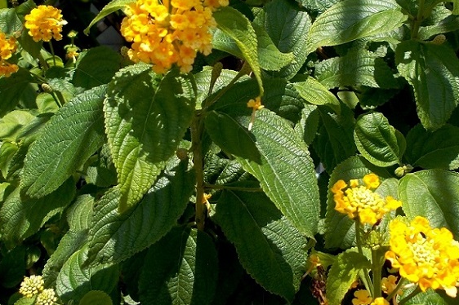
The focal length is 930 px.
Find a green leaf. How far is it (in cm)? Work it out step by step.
Position in the image: (144, 125)
Opposite edges: (127, 206), (154, 73)
Size in the image = √((154 − 127)² + (206 − 73)²) = 136 px
Physical size ≈ 4.9 cm
Distance from the camera = focal length × physical size / size in the image = 930 × 4.9 / 136 = 33.5 cm
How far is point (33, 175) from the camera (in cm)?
36.2
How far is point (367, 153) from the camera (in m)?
0.410
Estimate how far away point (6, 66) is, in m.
0.465
